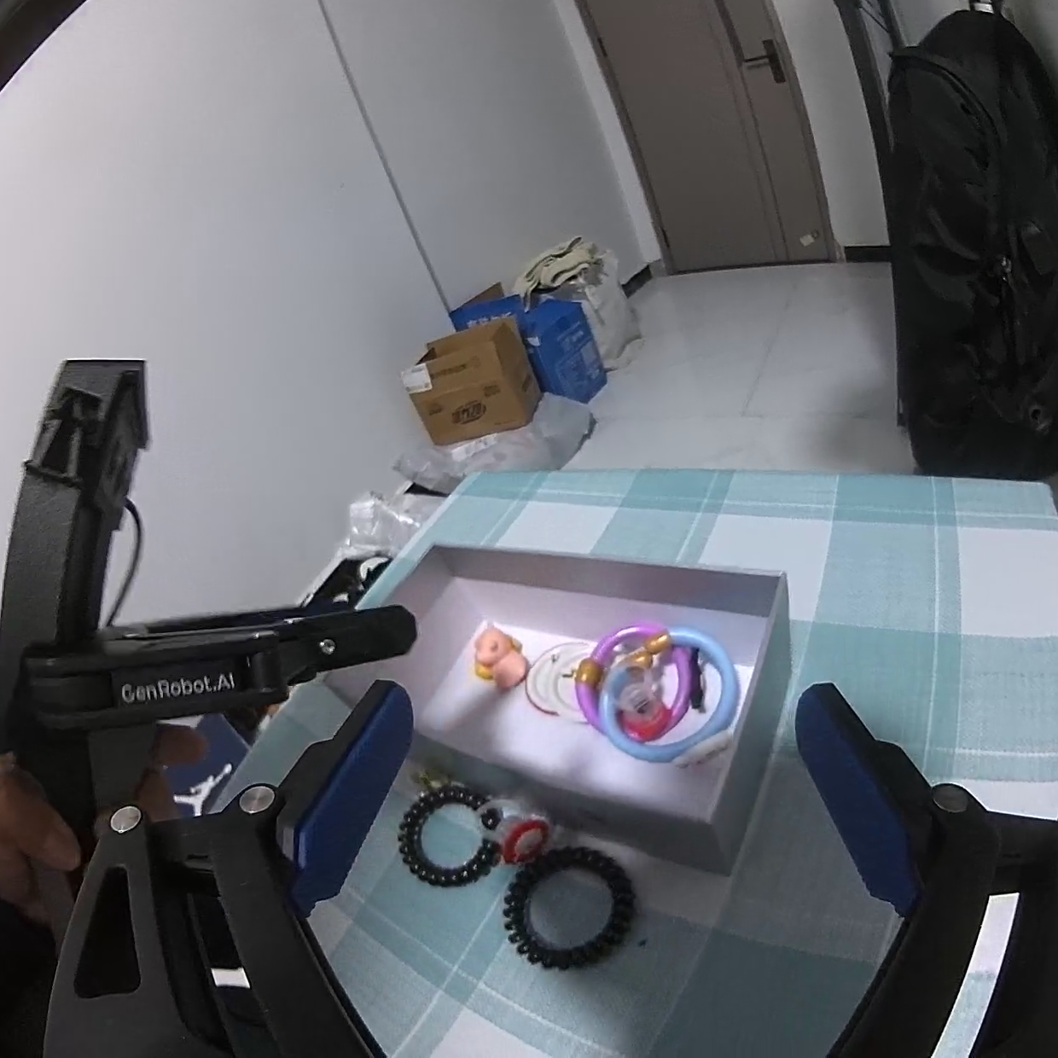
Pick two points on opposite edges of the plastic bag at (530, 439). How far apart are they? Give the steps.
Actual size ≈ 44.8 cm
Edge pixels: (420, 485), (591, 415)
Size in pixels = √((591 - 420)² + (485 - 415)²) = 185 px
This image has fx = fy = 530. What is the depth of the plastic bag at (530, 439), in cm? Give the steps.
Depth = focal length · actual size / size in pixels = 530 · 44.8 / 185 = 128.3 cm
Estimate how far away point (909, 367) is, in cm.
41.5
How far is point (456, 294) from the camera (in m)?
1.317
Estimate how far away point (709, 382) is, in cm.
136.2
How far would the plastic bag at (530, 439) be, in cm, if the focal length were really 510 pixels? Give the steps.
Depth = focal length · actual size / size in pixels = 510 · 44.8 / 185 = 123.5 cm
